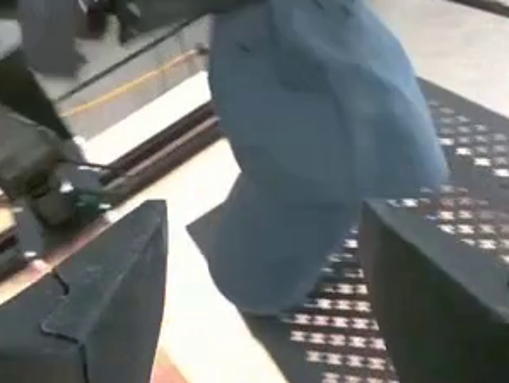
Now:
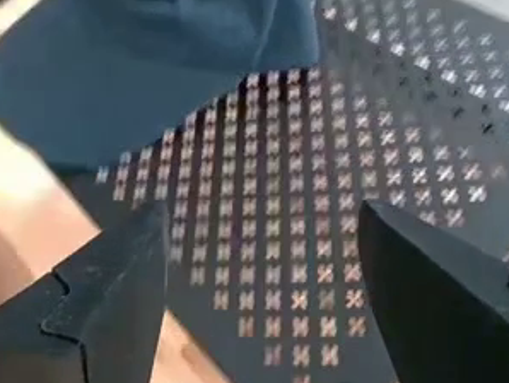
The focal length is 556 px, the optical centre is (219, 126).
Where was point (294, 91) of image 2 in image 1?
out of view
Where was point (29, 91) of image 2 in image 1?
[251, 267]
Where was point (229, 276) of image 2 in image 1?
out of view
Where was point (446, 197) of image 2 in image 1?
out of view
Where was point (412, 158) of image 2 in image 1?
out of view
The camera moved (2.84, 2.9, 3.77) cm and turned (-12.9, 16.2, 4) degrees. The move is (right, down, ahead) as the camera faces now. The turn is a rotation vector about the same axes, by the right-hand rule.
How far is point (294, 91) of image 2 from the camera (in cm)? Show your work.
Same point in image 1: out of view, so can't triangulate
Estimated depth ≈ 29.8 cm
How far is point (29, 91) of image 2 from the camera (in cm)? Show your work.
Same point in image 1: (251, 267)
Lens distortion: small
Without the rotation = (251, 267) rotated by (12.9, -16.2, -4) degrees = (98, 143)
Disparity in x = 98 − 29 = 69 px
Pixels from centre = 98 − 219 = -121 px
Depth = (focal length × move right − pixels from centre × move ahead) / disparity = (556 × 2.84 − (-121) × 3.77) / 69 = (1579.04 − (-456.17)) / 69 = 2035.21 / 69 = 29.5 cm
